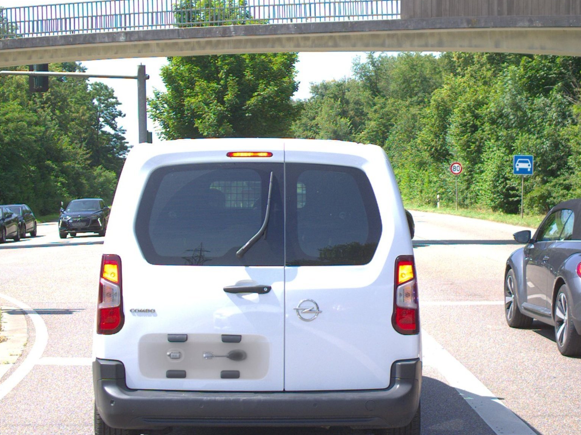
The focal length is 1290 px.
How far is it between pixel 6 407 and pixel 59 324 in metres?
5.81

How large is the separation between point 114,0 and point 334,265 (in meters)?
33.1

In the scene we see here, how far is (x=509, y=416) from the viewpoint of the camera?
29.1ft

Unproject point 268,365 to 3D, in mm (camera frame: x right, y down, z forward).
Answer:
(-110, 753, 6638)

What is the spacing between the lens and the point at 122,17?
38.5 metres

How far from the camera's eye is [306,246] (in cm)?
662

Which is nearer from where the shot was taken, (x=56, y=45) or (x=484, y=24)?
(x=484, y=24)

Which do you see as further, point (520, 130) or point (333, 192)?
point (520, 130)

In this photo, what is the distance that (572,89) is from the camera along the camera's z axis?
187 ft

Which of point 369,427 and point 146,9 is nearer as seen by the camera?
point 369,427

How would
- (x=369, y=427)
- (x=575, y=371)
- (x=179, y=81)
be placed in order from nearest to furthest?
(x=369, y=427)
(x=575, y=371)
(x=179, y=81)

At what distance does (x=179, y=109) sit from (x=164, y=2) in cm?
1063

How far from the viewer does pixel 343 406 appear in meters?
6.59

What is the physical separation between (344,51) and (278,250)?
106ft

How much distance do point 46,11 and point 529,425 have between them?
3279 centimetres

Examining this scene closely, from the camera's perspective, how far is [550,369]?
11.3m

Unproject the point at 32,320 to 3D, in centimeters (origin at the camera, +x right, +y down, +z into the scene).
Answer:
(-306, 122, 1539)

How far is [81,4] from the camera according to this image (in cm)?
3891

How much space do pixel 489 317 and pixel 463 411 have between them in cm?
675

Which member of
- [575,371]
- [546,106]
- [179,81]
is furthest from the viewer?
[546,106]

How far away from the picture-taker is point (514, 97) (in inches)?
2359

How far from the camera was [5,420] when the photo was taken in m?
8.60

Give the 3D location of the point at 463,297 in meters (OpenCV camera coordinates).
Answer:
(2.54, 1.17, 18.91)
